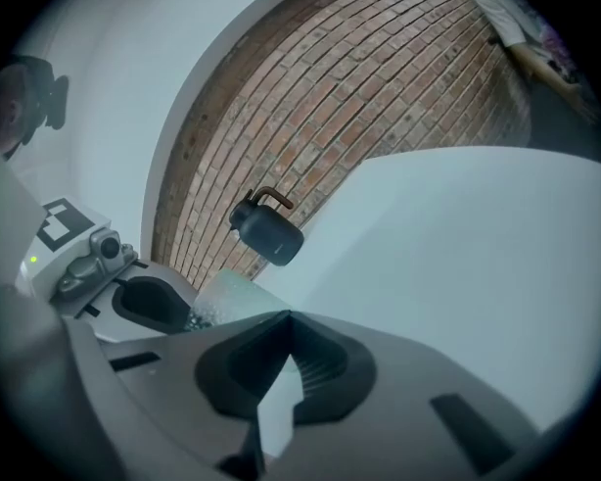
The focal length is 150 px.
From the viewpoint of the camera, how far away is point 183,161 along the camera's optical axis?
1.704ft

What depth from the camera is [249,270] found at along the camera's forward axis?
0.739m

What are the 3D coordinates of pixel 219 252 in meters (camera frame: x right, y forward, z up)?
(-0.421, 0.712, -0.061)

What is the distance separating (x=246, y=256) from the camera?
70.1 cm

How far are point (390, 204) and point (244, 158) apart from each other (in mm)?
535

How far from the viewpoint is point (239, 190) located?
56.3cm

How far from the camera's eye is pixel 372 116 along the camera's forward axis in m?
0.391

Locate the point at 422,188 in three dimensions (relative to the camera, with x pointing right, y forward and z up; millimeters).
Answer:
(144, 143, 61)

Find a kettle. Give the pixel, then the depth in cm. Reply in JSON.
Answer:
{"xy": [267, 229], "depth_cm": 38.2}

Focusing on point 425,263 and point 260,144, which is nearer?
point 425,263

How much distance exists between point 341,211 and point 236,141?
0.479 metres

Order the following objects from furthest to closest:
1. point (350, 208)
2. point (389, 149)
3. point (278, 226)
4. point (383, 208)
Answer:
point (389, 149) → point (278, 226) → point (350, 208) → point (383, 208)

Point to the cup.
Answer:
(227,303)

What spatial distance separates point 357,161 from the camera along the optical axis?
0.467 m

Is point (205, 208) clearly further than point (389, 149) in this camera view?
Yes

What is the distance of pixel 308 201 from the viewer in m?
0.552

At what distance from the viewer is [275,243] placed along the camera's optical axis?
0.388 m

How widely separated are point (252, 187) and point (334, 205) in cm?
33.5

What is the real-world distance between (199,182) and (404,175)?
0.733 m
